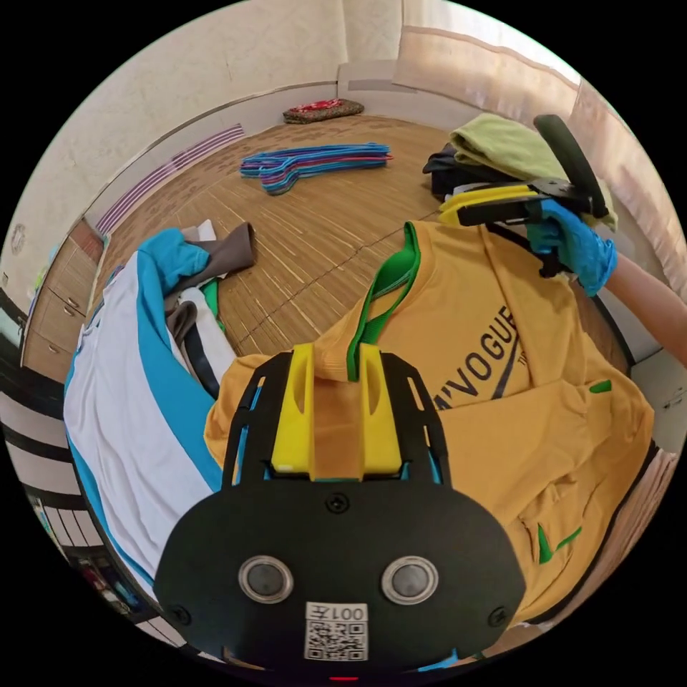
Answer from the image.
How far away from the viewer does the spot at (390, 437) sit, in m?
0.070 m
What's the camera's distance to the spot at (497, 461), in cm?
13.5 cm
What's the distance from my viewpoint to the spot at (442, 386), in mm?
187 mm
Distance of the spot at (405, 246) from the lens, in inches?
10.4 in
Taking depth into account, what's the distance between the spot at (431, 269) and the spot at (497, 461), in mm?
236 mm
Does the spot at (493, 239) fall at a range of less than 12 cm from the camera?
No
